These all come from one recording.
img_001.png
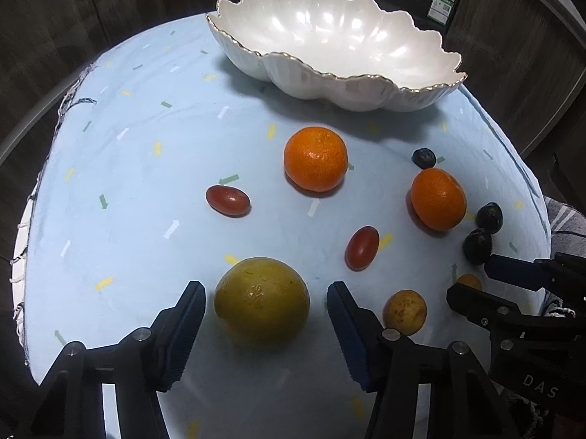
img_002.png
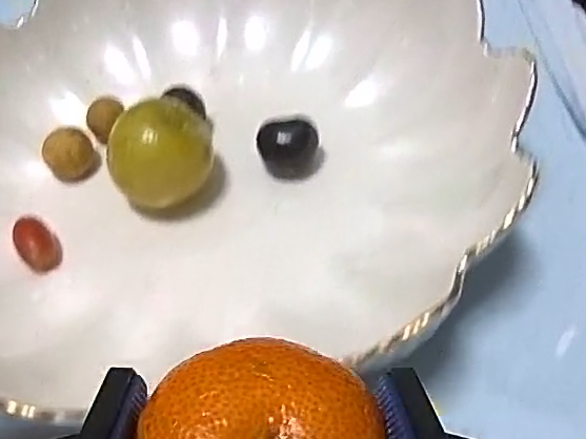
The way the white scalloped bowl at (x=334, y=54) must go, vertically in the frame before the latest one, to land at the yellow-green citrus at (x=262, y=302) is down.
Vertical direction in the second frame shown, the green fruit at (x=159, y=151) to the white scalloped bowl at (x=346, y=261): down.
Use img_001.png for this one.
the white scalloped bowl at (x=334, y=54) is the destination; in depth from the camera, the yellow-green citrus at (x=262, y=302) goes farther
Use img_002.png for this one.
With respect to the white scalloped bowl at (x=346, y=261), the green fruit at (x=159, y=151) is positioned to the left in the frame.
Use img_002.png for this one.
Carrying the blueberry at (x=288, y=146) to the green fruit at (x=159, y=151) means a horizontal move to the left in the frame.
